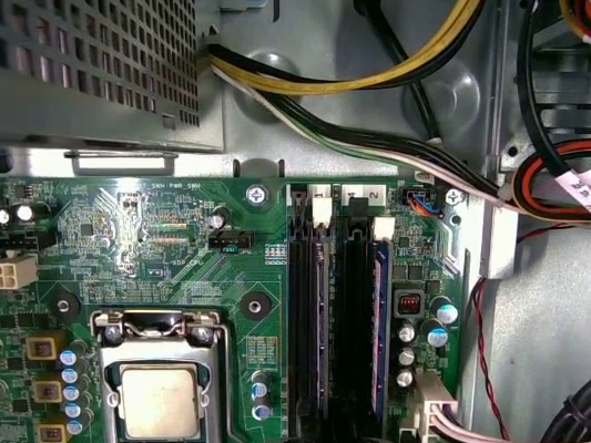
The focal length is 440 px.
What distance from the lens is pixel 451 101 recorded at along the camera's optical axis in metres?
0.17

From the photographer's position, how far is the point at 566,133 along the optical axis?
0.544 ft

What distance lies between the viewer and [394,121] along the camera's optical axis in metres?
0.17

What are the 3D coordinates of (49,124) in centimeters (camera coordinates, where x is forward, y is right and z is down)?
(5.3, -3.0, -1.2)

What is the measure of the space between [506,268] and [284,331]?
91mm

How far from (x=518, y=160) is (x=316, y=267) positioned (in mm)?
87

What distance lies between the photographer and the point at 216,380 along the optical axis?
17.1cm

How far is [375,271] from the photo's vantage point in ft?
0.49

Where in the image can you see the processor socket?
(162, 385)

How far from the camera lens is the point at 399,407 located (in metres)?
0.17

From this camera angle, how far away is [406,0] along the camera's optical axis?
0.540 ft

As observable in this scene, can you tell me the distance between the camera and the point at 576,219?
141 mm

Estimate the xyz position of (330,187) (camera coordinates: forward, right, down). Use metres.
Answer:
(0.164, 0.013, -0.012)

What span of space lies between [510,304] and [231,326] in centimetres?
11.8

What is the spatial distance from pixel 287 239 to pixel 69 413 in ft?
0.36

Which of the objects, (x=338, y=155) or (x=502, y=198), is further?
(x=338, y=155)

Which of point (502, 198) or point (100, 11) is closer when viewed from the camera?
point (100, 11)

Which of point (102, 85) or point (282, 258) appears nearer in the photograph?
point (102, 85)
